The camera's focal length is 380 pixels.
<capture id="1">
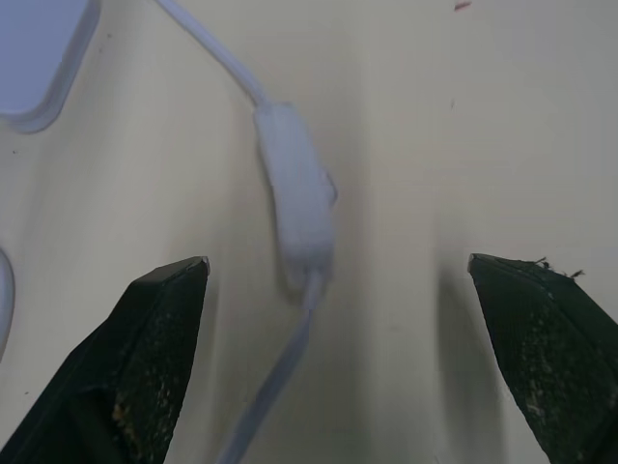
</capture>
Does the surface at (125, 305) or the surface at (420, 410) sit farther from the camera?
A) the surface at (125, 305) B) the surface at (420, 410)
B)
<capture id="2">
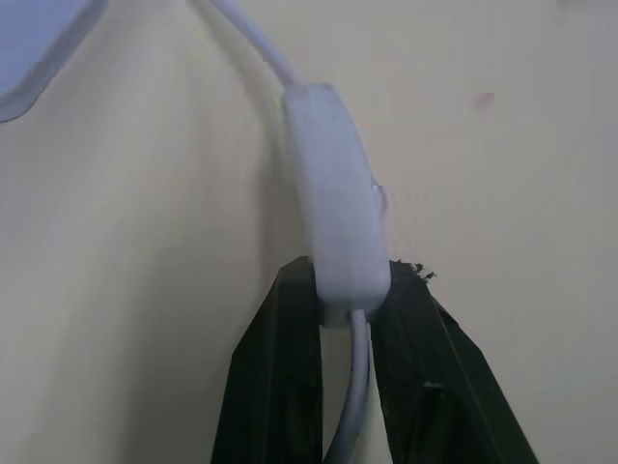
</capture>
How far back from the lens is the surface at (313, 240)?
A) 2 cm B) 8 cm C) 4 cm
B)
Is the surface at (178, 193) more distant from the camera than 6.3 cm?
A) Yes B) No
A)
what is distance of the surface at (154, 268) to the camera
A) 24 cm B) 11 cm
B)
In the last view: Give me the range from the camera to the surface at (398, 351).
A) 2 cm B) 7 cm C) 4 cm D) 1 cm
B)
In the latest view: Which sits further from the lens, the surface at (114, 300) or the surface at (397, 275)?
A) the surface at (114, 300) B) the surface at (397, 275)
A)
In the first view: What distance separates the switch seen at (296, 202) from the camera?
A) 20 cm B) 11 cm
B)
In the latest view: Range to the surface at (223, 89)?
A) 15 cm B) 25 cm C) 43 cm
A)
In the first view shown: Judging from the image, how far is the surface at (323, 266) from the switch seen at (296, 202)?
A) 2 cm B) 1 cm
A)
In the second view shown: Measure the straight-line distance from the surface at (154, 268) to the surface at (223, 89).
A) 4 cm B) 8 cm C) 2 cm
B)
